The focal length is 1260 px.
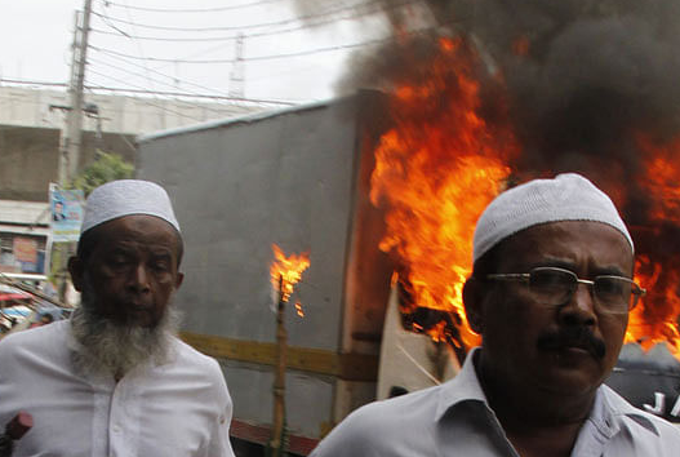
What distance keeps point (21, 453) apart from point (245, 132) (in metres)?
7.75

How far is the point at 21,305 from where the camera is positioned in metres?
38.2

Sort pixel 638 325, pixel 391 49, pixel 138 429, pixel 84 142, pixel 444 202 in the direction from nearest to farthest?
pixel 138 429
pixel 638 325
pixel 444 202
pixel 391 49
pixel 84 142

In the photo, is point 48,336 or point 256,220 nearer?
point 48,336

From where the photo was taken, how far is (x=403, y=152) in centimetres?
936

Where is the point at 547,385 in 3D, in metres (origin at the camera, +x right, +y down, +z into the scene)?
(0.33, 0.25, 1.97)

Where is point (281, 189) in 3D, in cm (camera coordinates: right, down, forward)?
(-47, -31, 1008)

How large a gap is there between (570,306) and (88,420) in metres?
1.51

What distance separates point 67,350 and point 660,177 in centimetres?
696

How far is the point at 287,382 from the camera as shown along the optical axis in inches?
385

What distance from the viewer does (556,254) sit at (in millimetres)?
2022

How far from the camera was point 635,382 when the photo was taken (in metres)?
7.38

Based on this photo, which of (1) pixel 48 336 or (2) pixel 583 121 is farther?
(2) pixel 583 121

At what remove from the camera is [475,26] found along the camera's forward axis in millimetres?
11263

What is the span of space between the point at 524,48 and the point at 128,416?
27.0 feet

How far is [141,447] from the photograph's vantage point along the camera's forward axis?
3072 mm

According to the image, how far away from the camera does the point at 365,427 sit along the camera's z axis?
2.05 m

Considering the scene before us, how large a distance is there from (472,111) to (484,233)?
850 cm

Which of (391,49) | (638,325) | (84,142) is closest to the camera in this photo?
(638,325)

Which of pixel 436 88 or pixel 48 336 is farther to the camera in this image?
pixel 436 88

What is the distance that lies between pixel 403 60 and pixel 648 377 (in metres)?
4.33

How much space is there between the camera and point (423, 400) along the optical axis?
6.83 feet

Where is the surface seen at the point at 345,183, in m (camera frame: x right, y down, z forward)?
(0.04, -0.32, 9.21)
